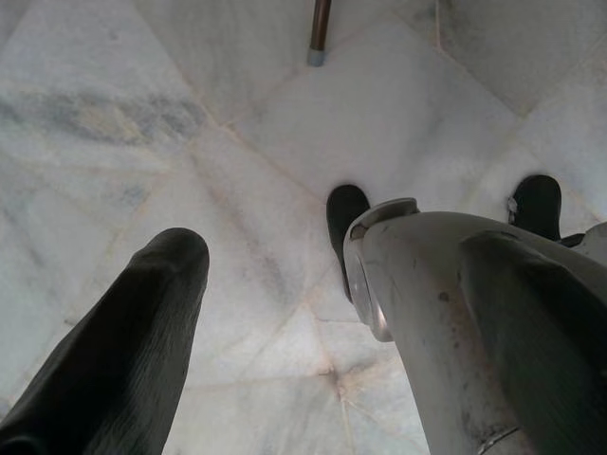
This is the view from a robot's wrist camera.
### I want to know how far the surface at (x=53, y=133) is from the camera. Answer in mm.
About 566 mm.

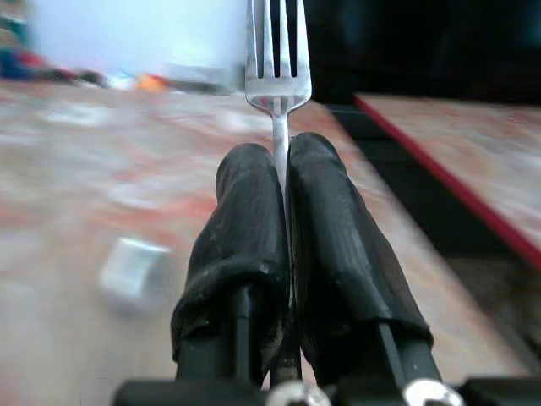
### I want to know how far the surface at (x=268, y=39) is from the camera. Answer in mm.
About 112 mm.

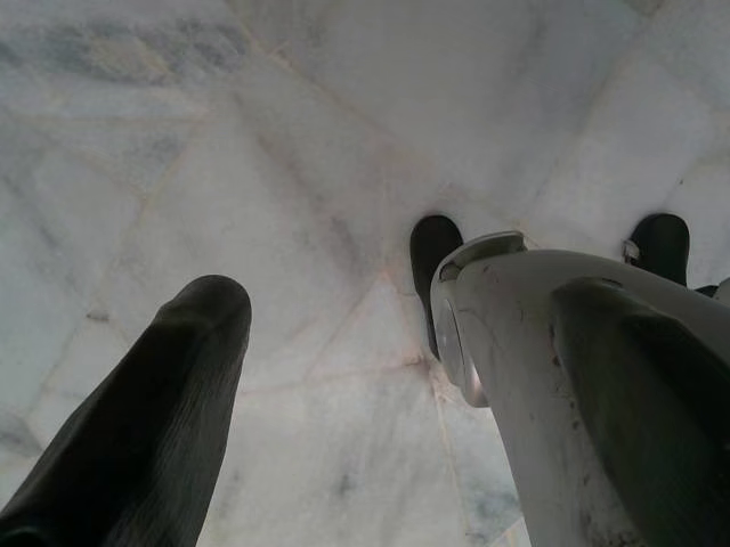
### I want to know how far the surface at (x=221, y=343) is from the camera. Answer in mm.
About 80 mm.

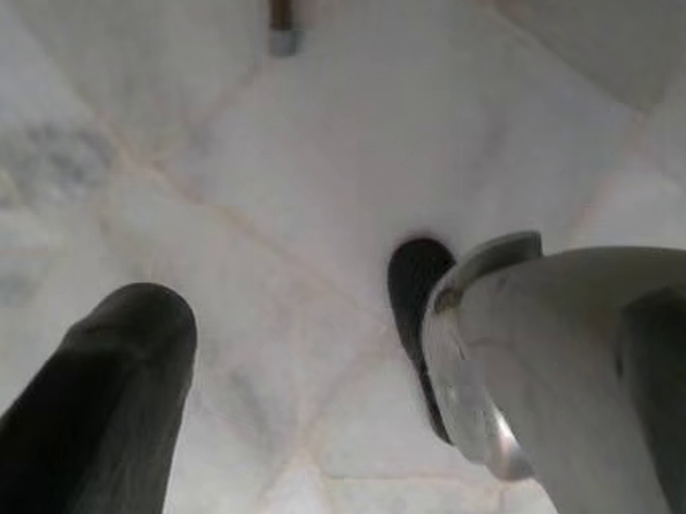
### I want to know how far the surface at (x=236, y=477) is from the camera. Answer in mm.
About 599 mm.

